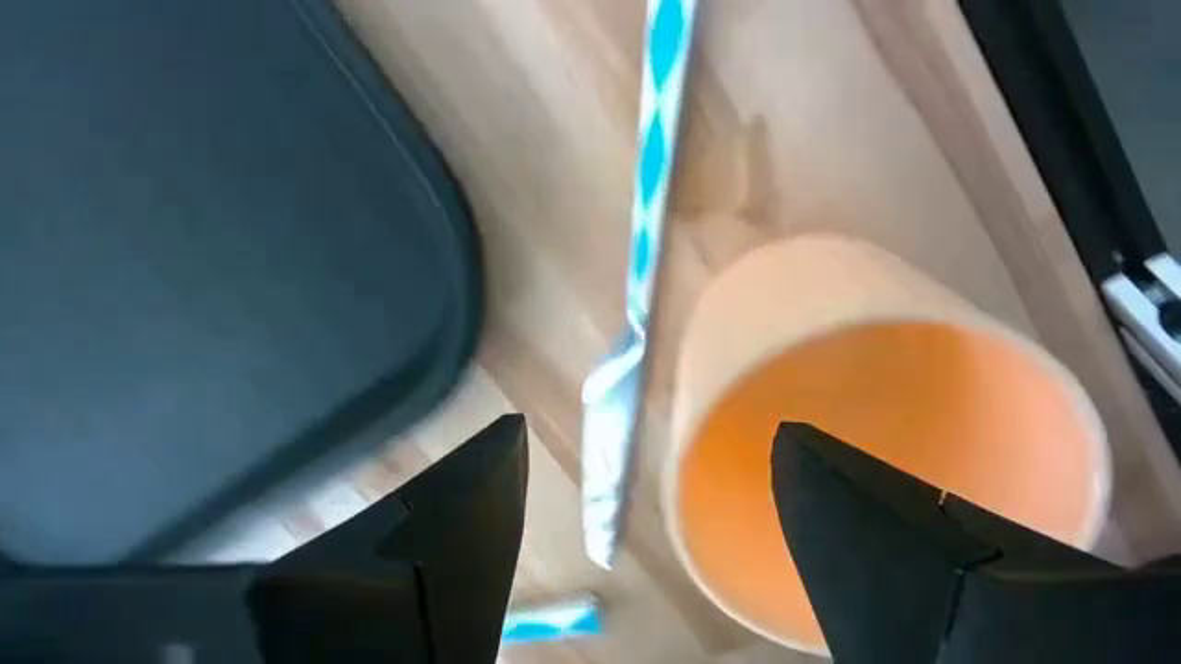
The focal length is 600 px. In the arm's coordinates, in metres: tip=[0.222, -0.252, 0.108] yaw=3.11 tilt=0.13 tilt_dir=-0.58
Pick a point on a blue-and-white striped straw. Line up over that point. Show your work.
Blue-and-white striped straw: at (635, 277)
Going straight down, the gripper lands at: (658, 311)
Gap right in the picture ≈ -0.008 m
Gap up in the picture ≈ 0.012 m
Picture right, in the arm's axes = (cos(yaw), sin(yaw)) = (cos(3.11), sin(3.11)) = (-1.000, 0.032)
Picture up, in the arm's axes = (-sin(yaw), cos(yaw)) = (-0.032, -1.000)
Move = gap right * picture right + gap up * picture up = -0.008 * (-1.000, 0.032) + 0.012 * (-0.032, -1.000) = (0.008, -0.012) m
New position = tip + move = (0.222, -0.252) + (0.008, -0.012) = (0.230, -0.264) m
Distance to move = sqrt(0.008^2 + (-0.012)^2) = 0.014 m
Lined up before moving (within 0.02 m)? 0.014 < 0.02, so yes
